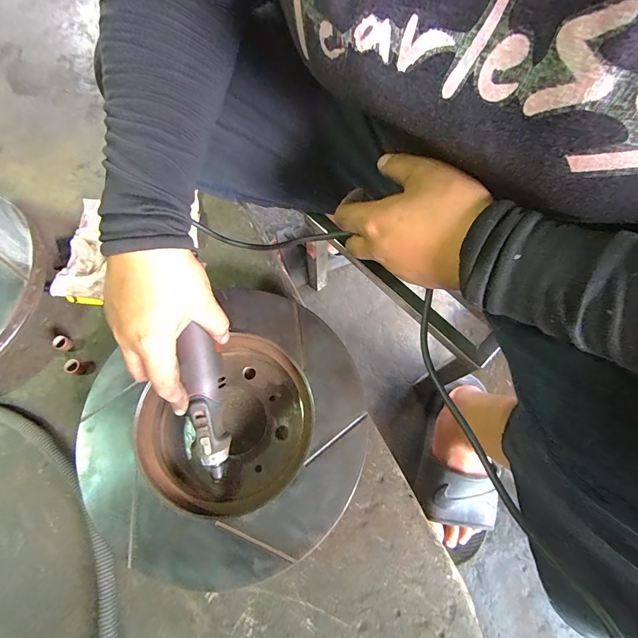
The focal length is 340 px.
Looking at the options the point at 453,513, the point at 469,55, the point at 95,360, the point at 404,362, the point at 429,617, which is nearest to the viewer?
the point at 469,55

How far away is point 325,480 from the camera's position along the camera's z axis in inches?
11.47

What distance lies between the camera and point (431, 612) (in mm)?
293

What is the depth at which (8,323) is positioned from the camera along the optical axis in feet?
1.133

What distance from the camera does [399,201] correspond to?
22.0 centimetres

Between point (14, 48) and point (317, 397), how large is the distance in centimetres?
75.0

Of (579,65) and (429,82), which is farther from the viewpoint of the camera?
(429,82)

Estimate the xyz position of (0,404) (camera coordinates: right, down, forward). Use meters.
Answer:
(-0.333, 0.090, 0.356)

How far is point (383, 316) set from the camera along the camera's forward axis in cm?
64.4

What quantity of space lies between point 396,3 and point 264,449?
337 mm

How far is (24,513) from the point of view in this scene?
318 millimetres

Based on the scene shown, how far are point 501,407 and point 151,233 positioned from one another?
16.41 inches

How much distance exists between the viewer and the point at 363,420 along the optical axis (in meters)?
0.309

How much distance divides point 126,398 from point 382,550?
0.895 ft

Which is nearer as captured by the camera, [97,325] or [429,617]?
[429,617]

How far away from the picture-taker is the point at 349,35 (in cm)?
16.1

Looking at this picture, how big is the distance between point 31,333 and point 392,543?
0.438 m

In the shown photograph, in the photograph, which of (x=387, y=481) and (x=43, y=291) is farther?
(x=43, y=291)

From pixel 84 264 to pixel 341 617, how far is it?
0.450 metres

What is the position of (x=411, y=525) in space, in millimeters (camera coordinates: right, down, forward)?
(87, 193, 319)

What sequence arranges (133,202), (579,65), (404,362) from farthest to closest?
(404,362) → (133,202) → (579,65)

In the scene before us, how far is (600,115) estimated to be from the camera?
0.120 m

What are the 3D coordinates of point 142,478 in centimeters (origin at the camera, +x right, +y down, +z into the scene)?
(-15.1, 13.6, 29.1)
